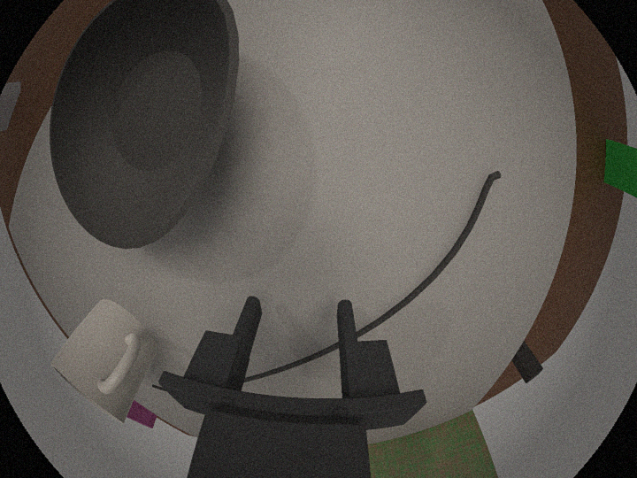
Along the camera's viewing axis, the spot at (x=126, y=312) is 136 millimeters out.
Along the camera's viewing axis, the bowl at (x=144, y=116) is 74 millimeters out.
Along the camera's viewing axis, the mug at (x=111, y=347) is 103 millimeters out.
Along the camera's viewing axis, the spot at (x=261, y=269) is 118 millimeters out.
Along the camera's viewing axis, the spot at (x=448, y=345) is 163 millimeters out.
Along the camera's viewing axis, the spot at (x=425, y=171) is 96 millimeters out.
